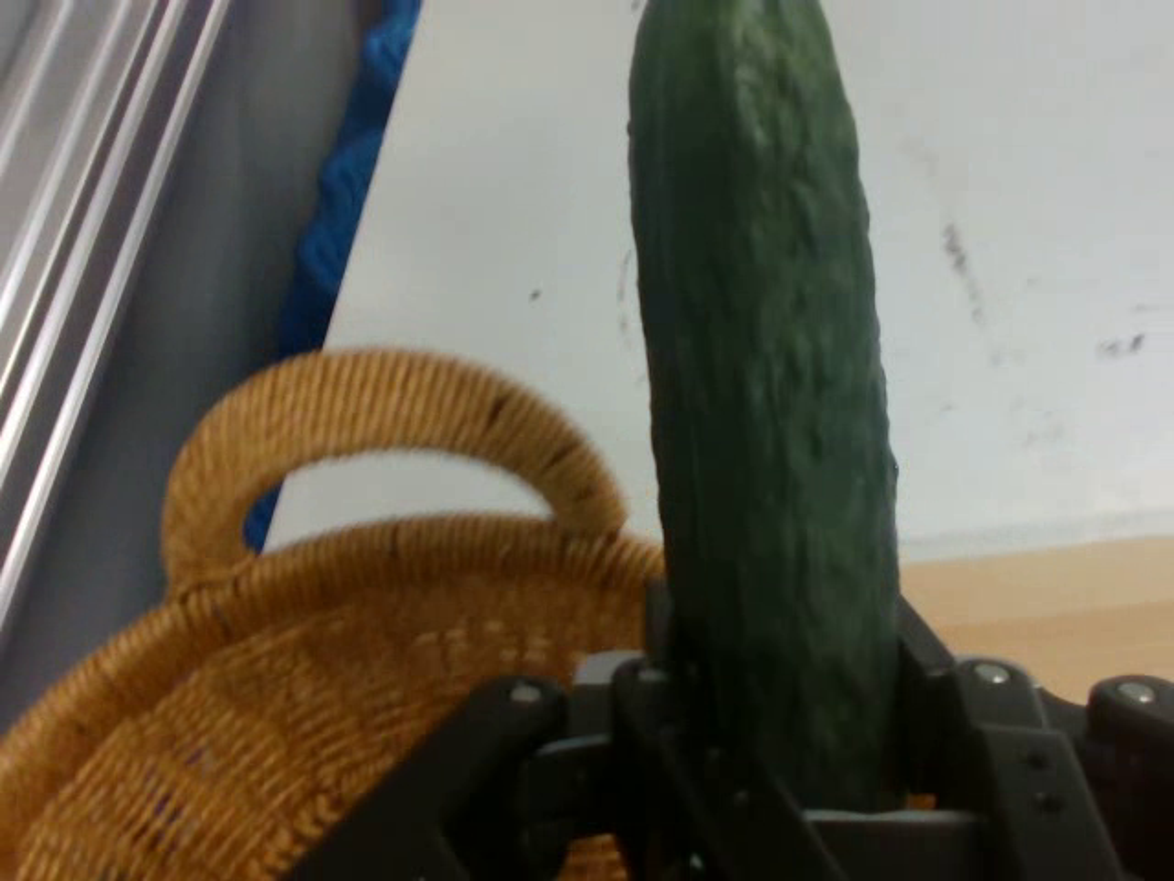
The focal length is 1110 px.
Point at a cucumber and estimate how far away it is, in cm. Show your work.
Position in the image: (769, 386)
Endpoints: (651, 415), (885, 391)
Size in the image = sqrt((885 - 651)**2 + (415 - 391)**2) = 235 px
Real size ~ 2.9 cm
Depth = focal length * real size / size in the image = 1110 * 2.9 / 235 = 13.7 cm
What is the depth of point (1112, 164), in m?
0.398
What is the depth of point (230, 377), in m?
0.692
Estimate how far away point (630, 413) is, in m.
0.380
